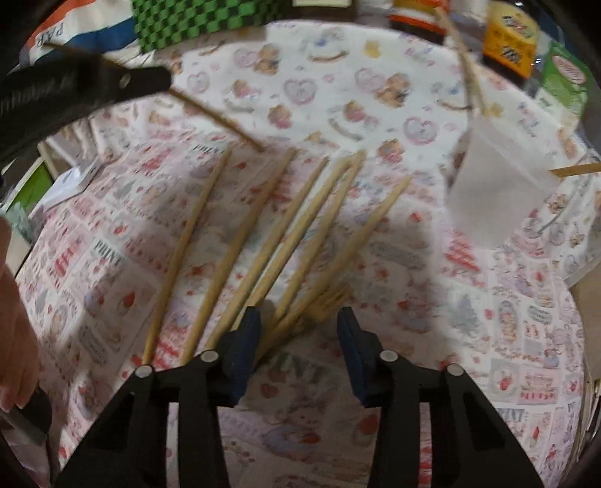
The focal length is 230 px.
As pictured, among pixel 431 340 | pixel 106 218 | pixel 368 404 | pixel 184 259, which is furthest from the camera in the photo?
pixel 106 218

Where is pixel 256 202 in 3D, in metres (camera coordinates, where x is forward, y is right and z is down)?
(0.187, -0.035, -0.042)

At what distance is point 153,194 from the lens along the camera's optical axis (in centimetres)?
19.6

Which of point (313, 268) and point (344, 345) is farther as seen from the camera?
point (313, 268)

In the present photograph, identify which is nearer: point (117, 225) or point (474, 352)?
point (474, 352)

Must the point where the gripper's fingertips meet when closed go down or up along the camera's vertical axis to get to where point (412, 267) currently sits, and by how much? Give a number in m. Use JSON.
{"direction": "up", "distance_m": 0.026}

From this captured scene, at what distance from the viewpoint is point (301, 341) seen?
4.89 inches

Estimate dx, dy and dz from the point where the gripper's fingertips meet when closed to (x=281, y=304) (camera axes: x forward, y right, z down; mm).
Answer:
(7, -12, -6)

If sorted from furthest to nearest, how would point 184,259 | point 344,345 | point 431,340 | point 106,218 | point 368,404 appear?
point 106,218, point 184,259, point 431,340, point 344,345, point 368,404

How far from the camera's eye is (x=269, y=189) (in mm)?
197

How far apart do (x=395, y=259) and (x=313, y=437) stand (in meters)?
0.129

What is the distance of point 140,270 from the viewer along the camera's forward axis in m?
0.146

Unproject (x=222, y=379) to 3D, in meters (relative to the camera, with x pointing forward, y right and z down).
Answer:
(0.070, -0.027, 0.045)

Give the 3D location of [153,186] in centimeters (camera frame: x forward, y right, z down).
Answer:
(20.4, -15.5, -7.1)

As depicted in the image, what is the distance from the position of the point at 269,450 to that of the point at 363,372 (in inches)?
2.89

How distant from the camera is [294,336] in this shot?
126 mm

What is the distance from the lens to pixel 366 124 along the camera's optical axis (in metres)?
0.207

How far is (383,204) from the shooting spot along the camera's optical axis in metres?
0.190

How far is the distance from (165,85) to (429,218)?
0.225m

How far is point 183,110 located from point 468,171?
13.83 inches

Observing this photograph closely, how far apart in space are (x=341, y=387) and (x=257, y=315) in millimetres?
61

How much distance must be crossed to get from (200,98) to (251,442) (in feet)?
1.135

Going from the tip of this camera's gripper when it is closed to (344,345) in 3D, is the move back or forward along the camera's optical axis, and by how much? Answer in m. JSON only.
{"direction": "back", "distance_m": 0.032}

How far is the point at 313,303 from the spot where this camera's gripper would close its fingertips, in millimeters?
12

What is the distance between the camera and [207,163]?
8.77 inches

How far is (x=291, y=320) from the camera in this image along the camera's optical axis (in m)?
0.130

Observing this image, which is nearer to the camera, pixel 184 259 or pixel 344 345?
pixel 344 345
